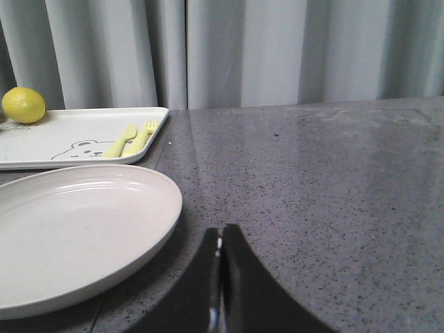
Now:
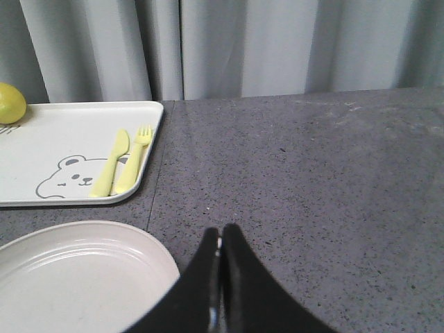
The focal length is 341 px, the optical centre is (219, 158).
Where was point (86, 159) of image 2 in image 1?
[97, 142]
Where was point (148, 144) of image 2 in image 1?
[152, 132]
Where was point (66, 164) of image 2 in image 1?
[79, 145]
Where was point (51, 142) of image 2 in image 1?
[66, 133]
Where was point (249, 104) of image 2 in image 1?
[247, 110]
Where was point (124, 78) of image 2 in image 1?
[134, 88]
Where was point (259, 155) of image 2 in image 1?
[255, 138]
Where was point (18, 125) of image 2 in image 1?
[36, 125]
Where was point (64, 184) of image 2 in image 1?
[77, 156]
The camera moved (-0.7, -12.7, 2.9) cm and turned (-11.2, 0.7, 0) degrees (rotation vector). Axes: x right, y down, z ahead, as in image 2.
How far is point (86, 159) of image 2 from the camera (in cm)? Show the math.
In image 1: (97, 142)
Lens distortion: small
Corrected for the turn = (97, 142) rotated by (11.2, -0.7, 0) degrees = (89, 73)
Disparity in y = 73 - 159 = -86 px
Pixels from centre = 73 - 158 = -85 px
Depth = (focal length * move down - pixels from centre * move ahead) / disparity = (341 * (-12.7) - (-85) * 2.9) / (-86) = (-4330.7 - (-246.5)) / (-86) = -4084.2 / (-86) = 47.5 cm
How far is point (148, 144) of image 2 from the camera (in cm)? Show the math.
In image 1: (152, 132)
Lens distortion: small
Corrected for the turn = (152, 132) rotated by (11.2, -0.7, 0) degrees = (145, 63)
Disparity in y = 63 - 144 = -81 px
Pixels from centre = 63 - 158 = -95 px
Depth = (focal length * move down - pixels from centre * move ahead) / disparity = (341 * (-12.7) - (-95) * 2.9) / (-81) = (-4330.7 - (-275.5)) / (-81) = -4055.2 / (-81) = 50.1 cm
